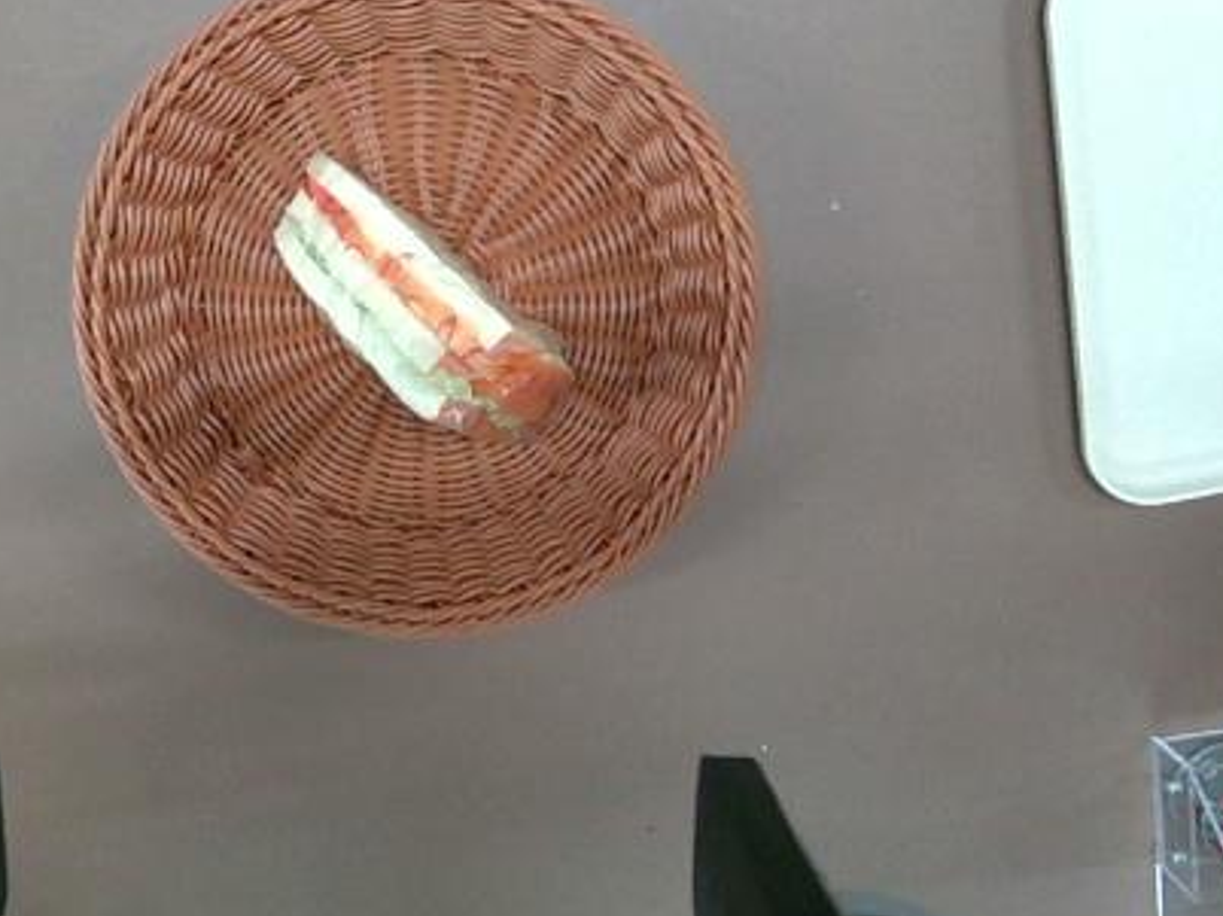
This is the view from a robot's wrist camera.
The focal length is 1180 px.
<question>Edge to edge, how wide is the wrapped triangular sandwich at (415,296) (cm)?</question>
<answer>5.1</answer>
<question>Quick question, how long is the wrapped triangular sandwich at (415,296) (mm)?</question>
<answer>140</answer>
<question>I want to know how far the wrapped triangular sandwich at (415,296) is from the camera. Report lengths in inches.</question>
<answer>17.7</answer>
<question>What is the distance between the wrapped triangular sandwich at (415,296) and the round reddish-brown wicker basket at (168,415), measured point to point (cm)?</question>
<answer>15.2</answer>
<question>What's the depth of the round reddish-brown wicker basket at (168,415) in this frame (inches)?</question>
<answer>21.2</answer>
